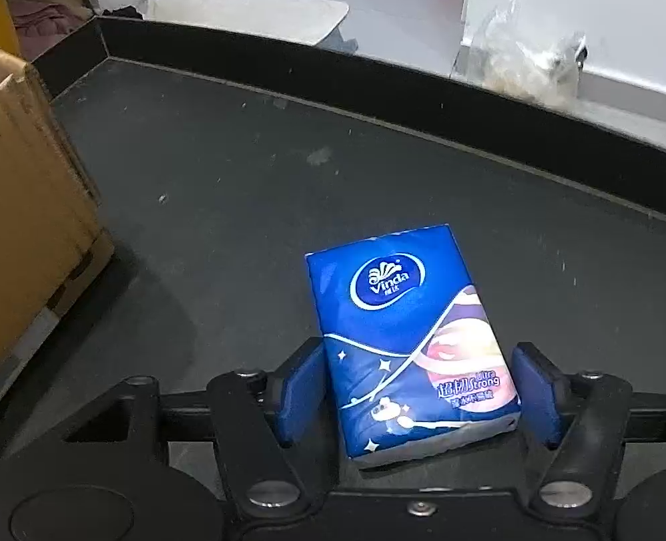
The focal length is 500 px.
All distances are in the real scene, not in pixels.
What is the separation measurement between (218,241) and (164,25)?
15.1cm

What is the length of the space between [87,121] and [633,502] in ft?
0.991

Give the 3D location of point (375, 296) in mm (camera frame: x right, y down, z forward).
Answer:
(12, 7, 137)

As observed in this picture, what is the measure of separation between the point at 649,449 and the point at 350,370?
0.095 m

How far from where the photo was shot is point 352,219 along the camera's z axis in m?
0.195

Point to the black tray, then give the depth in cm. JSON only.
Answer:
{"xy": [247, 191], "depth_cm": 21.1}

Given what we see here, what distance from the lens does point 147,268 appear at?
0.194 m

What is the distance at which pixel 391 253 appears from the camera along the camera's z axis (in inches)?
5.70

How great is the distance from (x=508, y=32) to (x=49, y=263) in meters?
0.884

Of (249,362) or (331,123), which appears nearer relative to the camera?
(249,362)

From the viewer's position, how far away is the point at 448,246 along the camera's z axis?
0.470 ft

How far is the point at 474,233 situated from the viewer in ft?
0.601

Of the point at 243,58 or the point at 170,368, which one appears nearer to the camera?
the point at 170,368

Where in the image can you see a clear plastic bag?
(534, 58)

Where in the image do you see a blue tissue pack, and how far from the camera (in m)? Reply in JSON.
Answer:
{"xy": [407, 338], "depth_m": 0.128}

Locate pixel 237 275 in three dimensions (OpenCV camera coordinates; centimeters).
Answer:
(-3.6, 0.2, 18.7)

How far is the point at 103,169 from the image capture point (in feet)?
0.764

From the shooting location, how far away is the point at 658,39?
75.5cm

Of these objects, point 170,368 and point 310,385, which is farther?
point 170,368

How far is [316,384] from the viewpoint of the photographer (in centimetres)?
12.2
